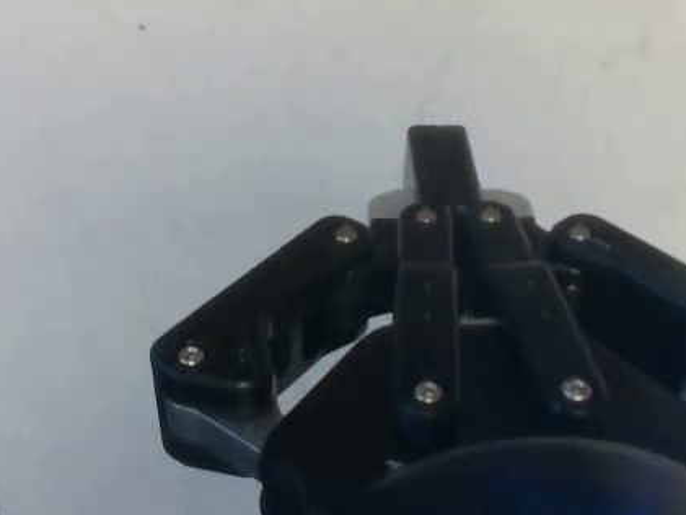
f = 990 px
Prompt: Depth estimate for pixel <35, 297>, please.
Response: The camera is 0.549 metres from pixel <35, 297>.

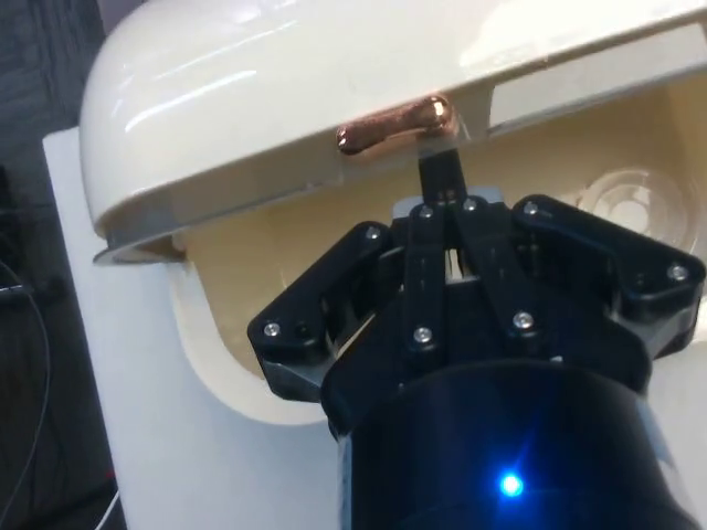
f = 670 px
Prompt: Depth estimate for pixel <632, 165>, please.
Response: The camera is 0.464 metres from pixel <632, 165>.

